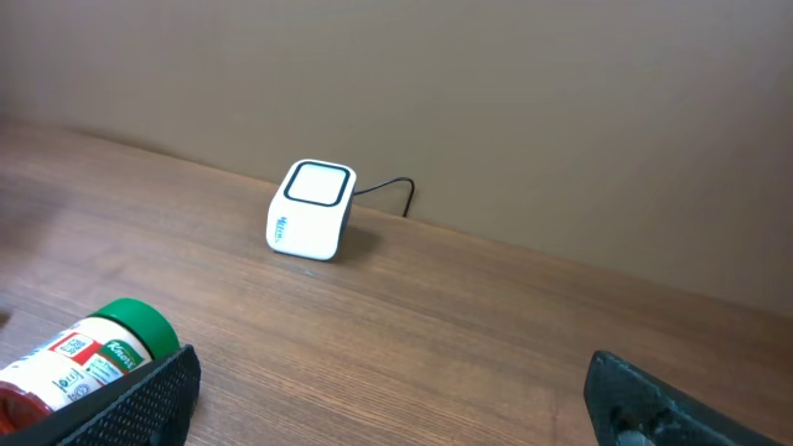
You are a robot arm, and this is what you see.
Q1. Tell me: which way should the gripper move sideways to avoid the white barcode scanner, left or right?
A1. right

Q2. hey, quick one: if someone slid the jar over to the white barcode scanner, would it be getting closer to the camera or farther from it?
A2. farther

Q3. Compared with the white barcode scanner, is the green lid closer to the camera or farther from it?
A3. closer

Q4. In the camera view, which horizontal direction from the jar is the gripper in?
A4. right

Q5. Determine whether the green lid lies to the right or left of the gripper in image coordinates.
A5. left

